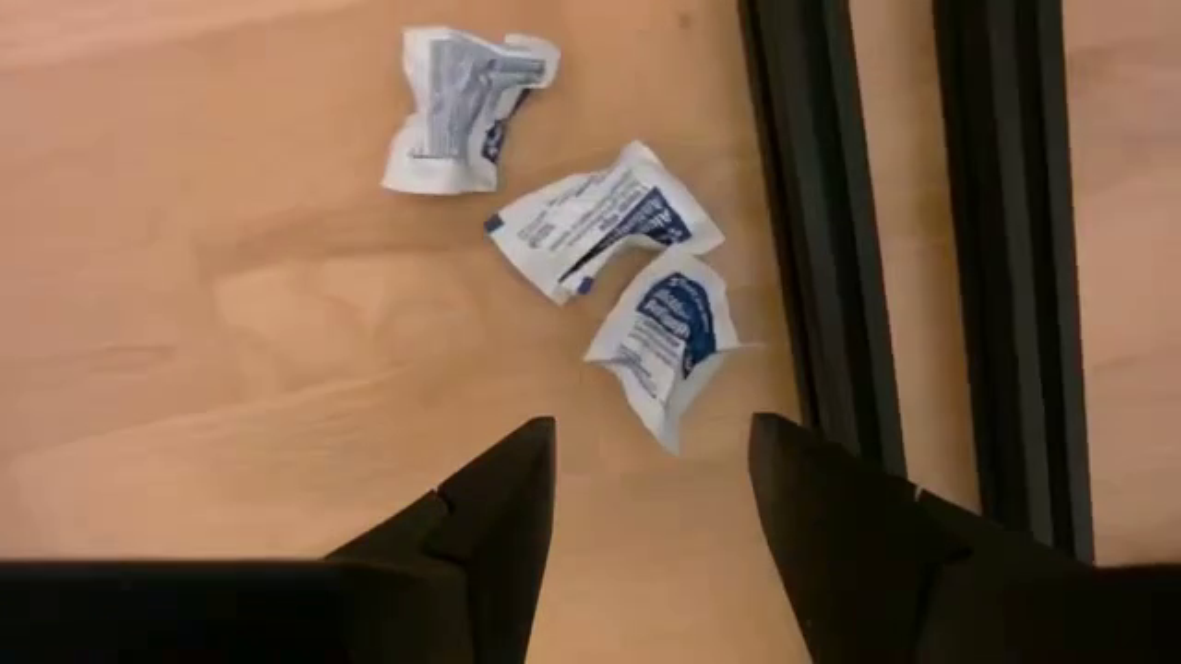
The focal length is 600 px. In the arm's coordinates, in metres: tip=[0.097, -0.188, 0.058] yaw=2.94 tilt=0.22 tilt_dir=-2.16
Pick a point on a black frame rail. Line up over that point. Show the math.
Black frame rail: at (811, 220)
Going straight down, the gripper lands at: (605, 361)
Gap right in the image ≈ 0.056 m
Gap up in the image ≈ 0.041 m
Image right, in the arm's axes = (cos(yaw), sin(yaw)) = (cos(2.94), sin(2.94)) = (-0.980, 0.200)
Image up, in the arm's axes = (-sin(yaw), cos(yaw)) = (-0.200, -0.980)
Move = gap right · image right + gap up · image up = 0.056 · (-0.980, 0.200) + 0.041 · (-0.200, -0.980) = (-0.063, -0.029) m
New position = tip + move = (0.097, -0.188) + (-0.063, -0.029) = (0.034, -0.217) m
Distance to move = √((-0.063)² + (-0.029)²) = 0.069 m
Lined up to begin with (within 0.02 m)? 0.069 ≥ 0.02, so no
